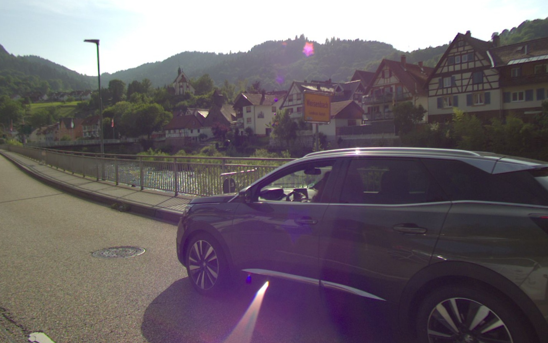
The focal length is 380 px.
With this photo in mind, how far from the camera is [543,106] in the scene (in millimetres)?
36907

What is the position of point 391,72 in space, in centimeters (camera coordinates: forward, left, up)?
(5890, -1828, 1490)

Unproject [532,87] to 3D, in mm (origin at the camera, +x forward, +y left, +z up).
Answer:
(42848, -28823, 9185)

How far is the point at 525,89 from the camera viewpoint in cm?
4342

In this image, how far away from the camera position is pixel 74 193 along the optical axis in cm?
1454

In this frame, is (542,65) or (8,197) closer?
(8,197)

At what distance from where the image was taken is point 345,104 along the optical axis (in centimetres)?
6520

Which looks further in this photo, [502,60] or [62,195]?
[502,60]

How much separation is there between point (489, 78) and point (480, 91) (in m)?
1.75

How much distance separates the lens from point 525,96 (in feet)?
143

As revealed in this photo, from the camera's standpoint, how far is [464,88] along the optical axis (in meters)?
47.9

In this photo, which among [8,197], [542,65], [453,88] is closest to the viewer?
[8,197]

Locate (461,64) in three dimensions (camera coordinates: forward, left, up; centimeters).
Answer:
(4798, -2366, 1314)

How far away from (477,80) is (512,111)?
5342 millimetres

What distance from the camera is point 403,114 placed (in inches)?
1936

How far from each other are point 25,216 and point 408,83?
5805 cm

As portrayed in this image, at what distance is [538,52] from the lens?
42744mm

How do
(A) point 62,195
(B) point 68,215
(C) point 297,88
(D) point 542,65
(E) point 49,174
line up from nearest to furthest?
(B) point 68,215 → (A) point 62,195 → (E) point 49,174 → (D) point 542,65 → (C) point 297,88

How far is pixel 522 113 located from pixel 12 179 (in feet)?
162

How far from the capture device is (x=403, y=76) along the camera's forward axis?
6023cm

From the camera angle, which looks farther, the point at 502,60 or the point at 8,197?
the point at 502,60

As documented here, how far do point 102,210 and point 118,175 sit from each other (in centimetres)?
390

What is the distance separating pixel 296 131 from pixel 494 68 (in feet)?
118
